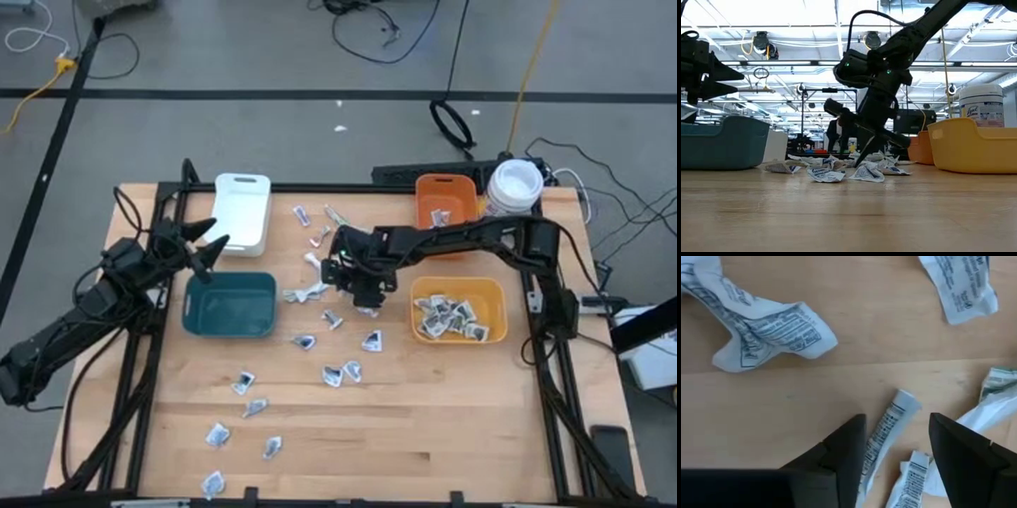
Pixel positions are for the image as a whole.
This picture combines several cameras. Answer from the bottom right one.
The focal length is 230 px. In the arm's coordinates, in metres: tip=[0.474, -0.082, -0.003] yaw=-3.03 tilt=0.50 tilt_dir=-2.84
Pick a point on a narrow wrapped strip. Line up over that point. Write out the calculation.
Narrow wrapped strip: at (887, 427)
Going straight down, the gripper lands at: (896, 421)
Offset right in the picture: about -0.006 m
Offset up in the picture: about -0.001 m
Picture right, in the arm's axes = (cos(yaw), sin(yaw)) = (cos(-3.03), sin(-3.03)) = (-0.994, -0.111)
Picture up, in the arm's axes = (-sin(yaw), cos(yaw)) = (0.111, -0.994)
Move = offset right * picture right + offset up * picture up = -0.006 * (-0.994, -0.111) + (-0.001) * (0.111, -0.994) = (0.006, 0.002) m
New position = tip + move = (0.474, -0.082) + (0.006, 0.002) = (0.480, -0.080) m
Distance to move = sqrt(0.006^2 + 0.002^2) = 0.006 m
Lined up before moving (within 0.02 m)? 0.006 < 0.02, so yes
